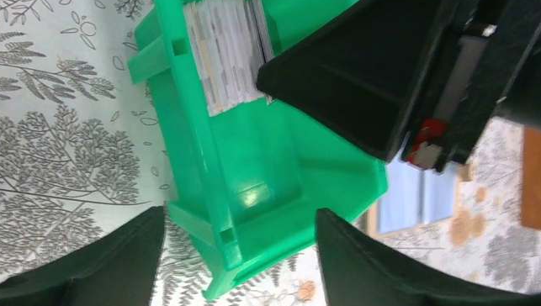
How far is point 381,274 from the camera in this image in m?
0.08

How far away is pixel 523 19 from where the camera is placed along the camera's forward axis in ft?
0.34

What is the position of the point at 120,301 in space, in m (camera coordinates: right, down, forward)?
(-0.040, 0.040, 0.093)

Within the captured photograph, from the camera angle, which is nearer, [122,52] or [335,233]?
[335,233]

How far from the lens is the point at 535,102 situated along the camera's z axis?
0.396ft

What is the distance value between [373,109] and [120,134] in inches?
5.80

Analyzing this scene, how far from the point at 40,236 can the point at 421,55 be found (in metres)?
0.21

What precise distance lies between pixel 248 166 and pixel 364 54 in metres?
0.14

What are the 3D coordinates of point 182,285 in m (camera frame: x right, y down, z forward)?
(-0.061, 0.091, 0.241)

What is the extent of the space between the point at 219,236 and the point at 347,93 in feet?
0.29

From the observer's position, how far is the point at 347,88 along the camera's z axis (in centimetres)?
15.6

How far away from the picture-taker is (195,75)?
0.16 meters

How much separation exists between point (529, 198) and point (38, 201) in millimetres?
583

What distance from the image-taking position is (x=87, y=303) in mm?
73

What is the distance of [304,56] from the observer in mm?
165

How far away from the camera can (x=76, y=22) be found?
0.650 ft

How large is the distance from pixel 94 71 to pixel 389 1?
0.16 metres

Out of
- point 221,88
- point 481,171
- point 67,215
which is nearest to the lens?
point 221,88

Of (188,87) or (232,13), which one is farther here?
(232,13)

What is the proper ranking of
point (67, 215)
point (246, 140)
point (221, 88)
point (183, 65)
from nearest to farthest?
point (183, 65) → point (221, 88) → point (67, 215) → point (246, 140)

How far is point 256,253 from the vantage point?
0.696ft

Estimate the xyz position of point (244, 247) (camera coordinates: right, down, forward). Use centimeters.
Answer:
(-1.7, 5.9, 22.4)

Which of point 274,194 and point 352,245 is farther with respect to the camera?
point 274,194
